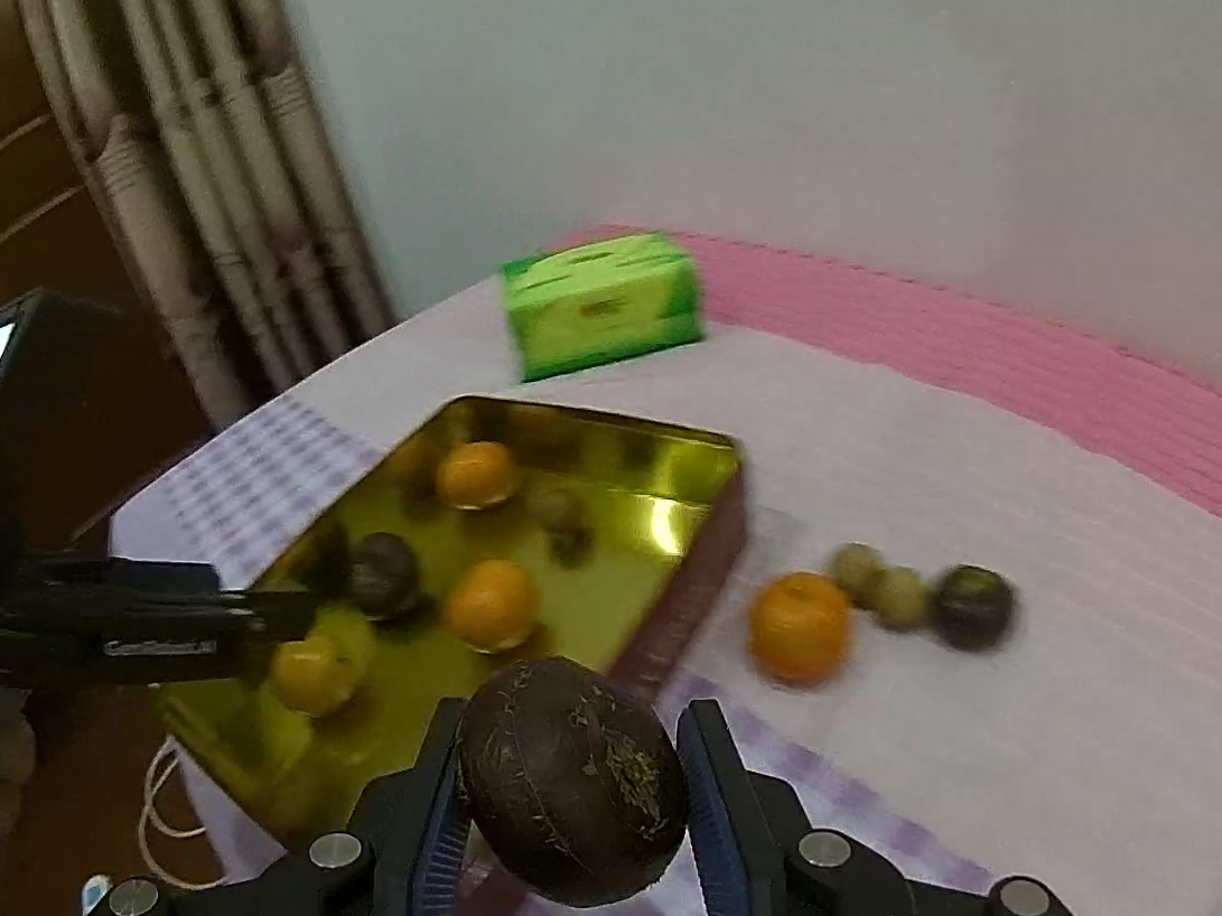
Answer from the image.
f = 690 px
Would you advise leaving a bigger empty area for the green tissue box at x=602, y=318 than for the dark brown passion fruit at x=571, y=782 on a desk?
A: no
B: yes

B: yes

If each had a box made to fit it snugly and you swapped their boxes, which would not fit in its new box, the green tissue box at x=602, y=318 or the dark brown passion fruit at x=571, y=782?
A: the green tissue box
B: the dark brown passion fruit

A: the green tissue box

